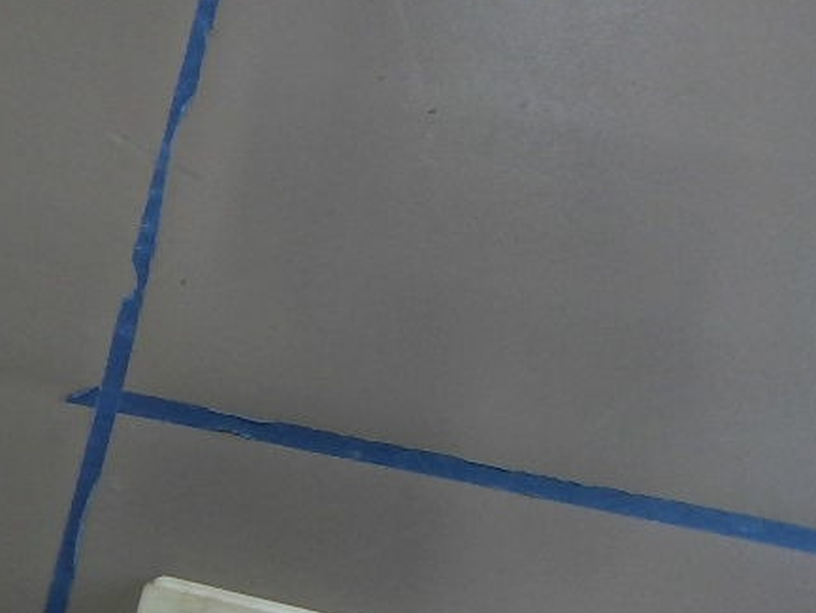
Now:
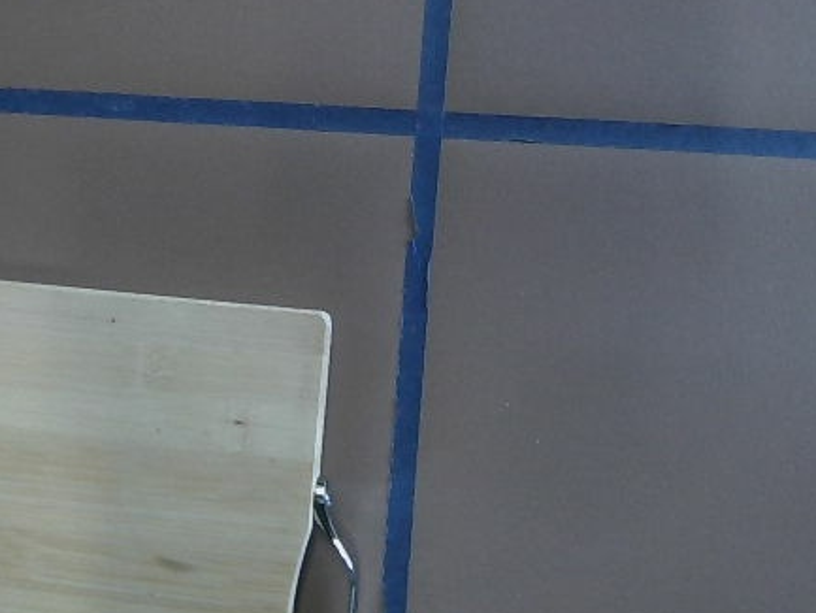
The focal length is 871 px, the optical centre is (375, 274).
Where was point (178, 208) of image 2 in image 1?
out of view
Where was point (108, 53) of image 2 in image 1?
[741, 475]
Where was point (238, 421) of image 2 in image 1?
out of view
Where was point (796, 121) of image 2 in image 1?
out of view
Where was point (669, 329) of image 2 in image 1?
out of view
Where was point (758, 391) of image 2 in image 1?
out of view
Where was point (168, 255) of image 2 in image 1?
out of view
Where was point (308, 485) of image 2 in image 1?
out of view
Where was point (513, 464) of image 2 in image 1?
out of view
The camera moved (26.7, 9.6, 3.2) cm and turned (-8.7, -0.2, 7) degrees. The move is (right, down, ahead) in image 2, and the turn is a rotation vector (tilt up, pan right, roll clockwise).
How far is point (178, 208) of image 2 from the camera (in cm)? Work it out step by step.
Match in image 1: out of view, so can't triangulate
Depth by eye ≈ 34.1 cm
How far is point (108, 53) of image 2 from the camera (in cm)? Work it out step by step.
Match in image 1: (741, 475)
Lens distortion: small
With the camera's turn undone = (741, 475) rotated by (8.7, 0.2, -7) degrees = (751, 295)
Parallax in x = 751 − 108 = 643 px
Pixels from centre = 751 − 375 = 376 px
Depth = (focal length × move right − pixels from centre × move ahead) ÷ parallax = (871 × 26.7 − 376 × 3.2) ÷ 643 = (23255.7 − 1203.2) ÷ 643 = 22052.5 ÷ 643 = 34.3 cm
